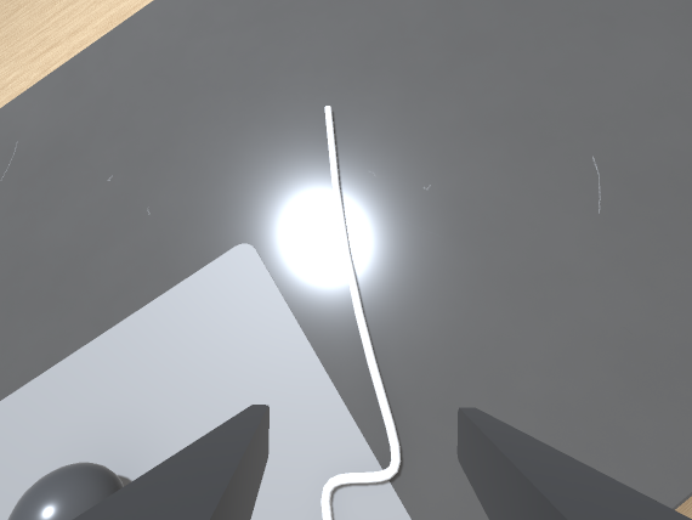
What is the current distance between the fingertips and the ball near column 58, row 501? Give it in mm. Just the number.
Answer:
181
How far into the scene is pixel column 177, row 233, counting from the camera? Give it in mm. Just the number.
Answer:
301
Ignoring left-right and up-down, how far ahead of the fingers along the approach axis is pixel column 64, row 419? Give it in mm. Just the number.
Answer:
142
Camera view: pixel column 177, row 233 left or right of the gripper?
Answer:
left
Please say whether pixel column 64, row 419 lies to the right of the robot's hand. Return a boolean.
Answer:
false
